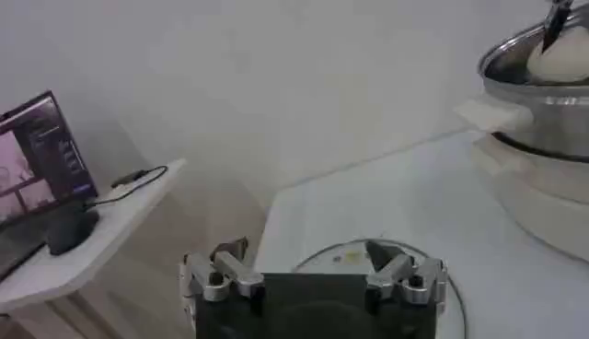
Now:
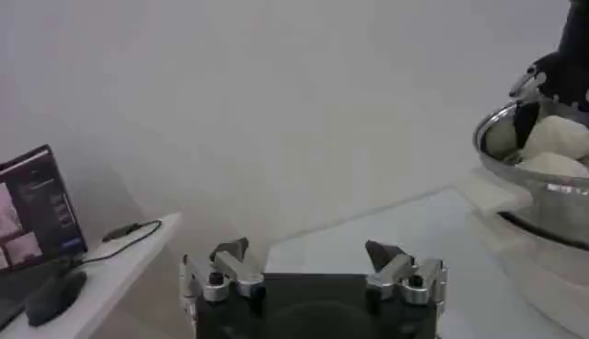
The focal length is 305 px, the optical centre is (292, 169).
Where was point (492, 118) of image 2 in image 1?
[500, 47]
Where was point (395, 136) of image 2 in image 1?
[399, 80]
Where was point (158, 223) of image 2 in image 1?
[164, 168]
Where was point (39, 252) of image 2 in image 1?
[52, 198]
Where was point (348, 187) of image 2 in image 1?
[350, 133]
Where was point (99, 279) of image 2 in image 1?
[110, 218]
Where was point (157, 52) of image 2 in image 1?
out of view
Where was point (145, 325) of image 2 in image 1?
[157, 270]
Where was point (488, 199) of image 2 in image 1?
[487, 120]
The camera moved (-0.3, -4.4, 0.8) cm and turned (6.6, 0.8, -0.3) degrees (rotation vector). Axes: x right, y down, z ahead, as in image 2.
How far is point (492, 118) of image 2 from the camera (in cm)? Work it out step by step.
In image 1: (500, 47)
Lens distortion: small
Without the rotation = (500, 47) rotated by (-6.6, -0.8, 0.3) degrees = (487, 88)
Parallax in y = 88 - 118 = -30 px
Pixels from centre = 88 - 169 = -81 px
Depth = (focal length × move down - pixels from centre × move ahead) / parallax = (305 × (-4.4) - (-81) × 0.8) / (-30) = (-1342 - (-64.8)) / (-30) = -1277.2 / (-30) = 42.6 cm
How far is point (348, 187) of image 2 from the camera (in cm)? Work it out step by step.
In image 1: (350, 133)
Lens distortion: small
Without the rotation = (350, 133) rotated by (-6.6, -0.8, 0.3) degrees = (345, 169)
Parallax in y = 169 - 187 = -18 px
Pixels from centre = 169 - 169 = 0 px
Depth = (focal length × move down - pixels from centre × move ahead) / parallax = (305 × (-4.4) - 0 × 0.8) / (-18) = (-1342 - 0) / (-18) = -1342 / (-18) = 74.6 cm
